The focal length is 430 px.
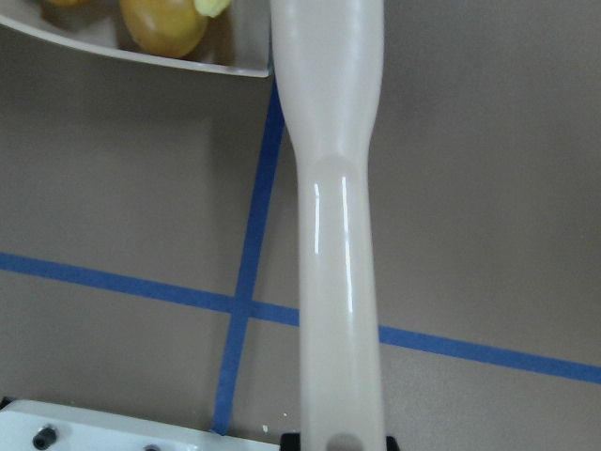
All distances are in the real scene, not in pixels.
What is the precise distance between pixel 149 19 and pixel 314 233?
136mm

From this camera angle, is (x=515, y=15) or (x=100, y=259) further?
(x=100, y=259)

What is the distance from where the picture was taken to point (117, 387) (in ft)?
0.840

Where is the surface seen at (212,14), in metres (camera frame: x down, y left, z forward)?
(-0.101, 0.043, 0.210)

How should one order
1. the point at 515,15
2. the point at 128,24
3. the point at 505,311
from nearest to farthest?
the point at 128,24, the point at 515,15, the point at 505,311

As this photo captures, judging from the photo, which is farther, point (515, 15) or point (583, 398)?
point (583, 398)

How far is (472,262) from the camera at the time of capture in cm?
24.1

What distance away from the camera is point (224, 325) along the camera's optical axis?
0.249 meters

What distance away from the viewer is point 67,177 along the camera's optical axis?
0.240 m

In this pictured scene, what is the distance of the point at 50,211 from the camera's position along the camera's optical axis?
0.797 ft

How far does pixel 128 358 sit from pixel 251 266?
92 mm

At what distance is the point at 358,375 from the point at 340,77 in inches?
3.53

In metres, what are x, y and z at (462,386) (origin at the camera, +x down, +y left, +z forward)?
(0.094, -0.093, 0.251)

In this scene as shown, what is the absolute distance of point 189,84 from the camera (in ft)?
0.756

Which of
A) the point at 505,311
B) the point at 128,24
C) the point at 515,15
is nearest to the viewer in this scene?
the point at 128,24

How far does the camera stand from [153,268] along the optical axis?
0.246 m

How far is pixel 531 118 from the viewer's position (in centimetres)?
22.9

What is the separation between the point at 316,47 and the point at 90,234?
0.174m

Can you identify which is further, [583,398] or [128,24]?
[583,398]

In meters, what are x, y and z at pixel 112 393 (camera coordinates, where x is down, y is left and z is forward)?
(0.100, 0.112, 0.256)

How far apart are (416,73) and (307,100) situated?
115mm

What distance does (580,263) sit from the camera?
239 mm

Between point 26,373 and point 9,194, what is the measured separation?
4.18 inches
